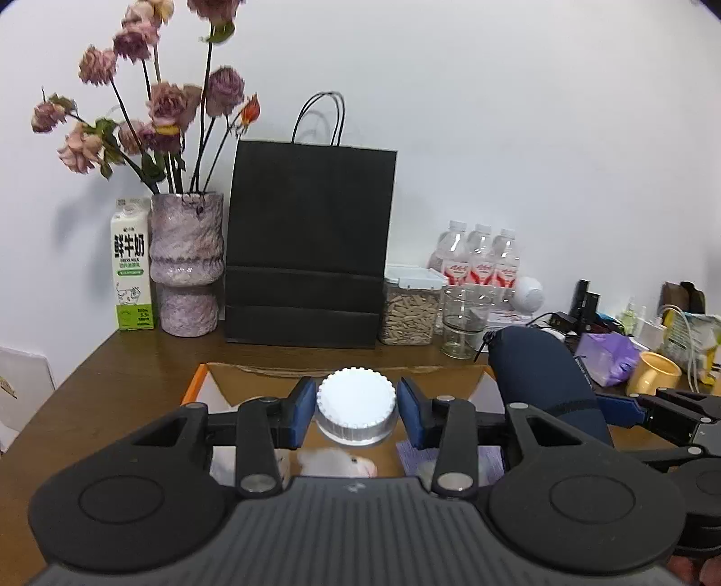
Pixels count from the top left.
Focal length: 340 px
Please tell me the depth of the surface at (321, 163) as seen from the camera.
48.2cm
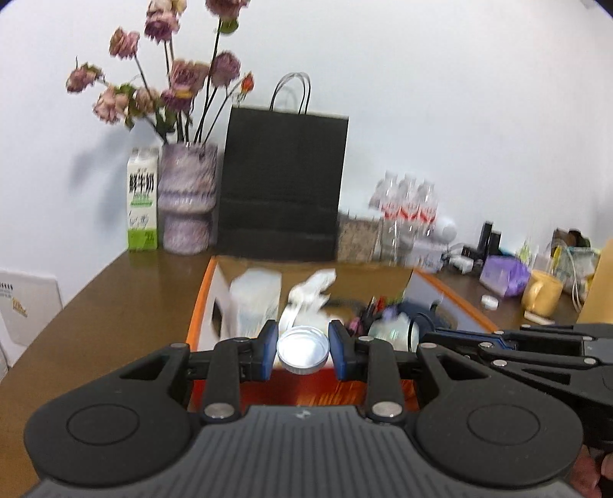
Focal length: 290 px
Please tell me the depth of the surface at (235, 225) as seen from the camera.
59.2cm
